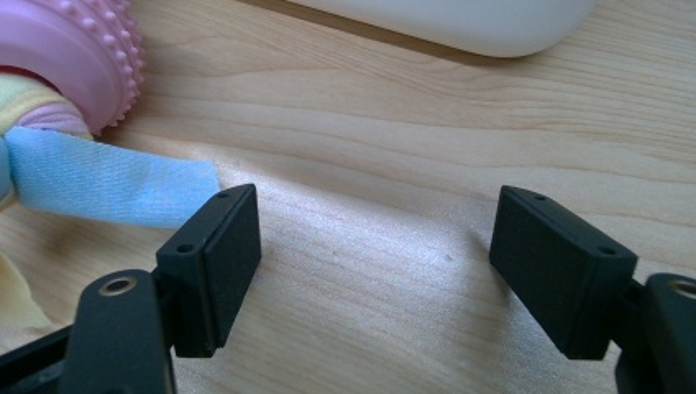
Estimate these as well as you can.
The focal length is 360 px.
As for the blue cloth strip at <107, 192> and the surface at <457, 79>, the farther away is the surface at <457, 79>.
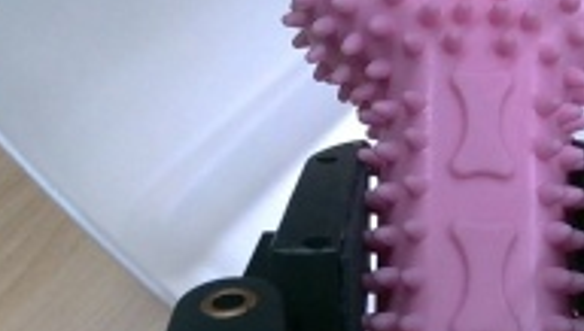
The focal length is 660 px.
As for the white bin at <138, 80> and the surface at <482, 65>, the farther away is the white bin at <138, 80>.
